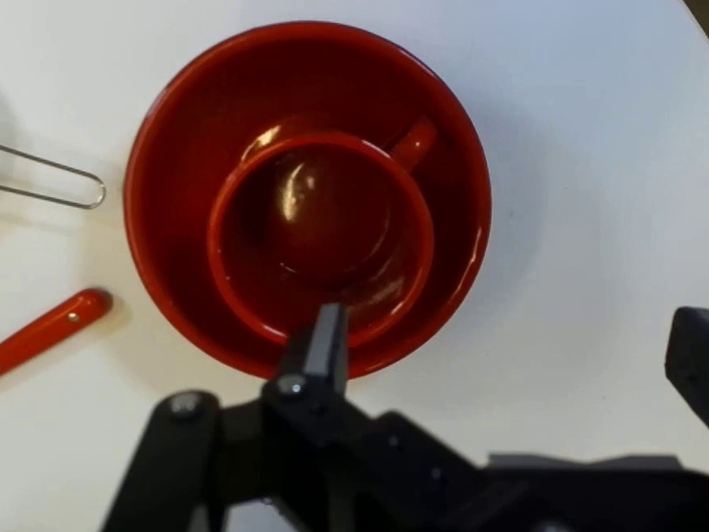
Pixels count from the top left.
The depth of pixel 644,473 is 9 centimeters.
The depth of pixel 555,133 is 31 centimeters.
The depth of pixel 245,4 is 29 centimeters.
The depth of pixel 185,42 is 30 centimeters.
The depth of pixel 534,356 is 35 centimeters.
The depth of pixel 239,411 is 12 centimeters.
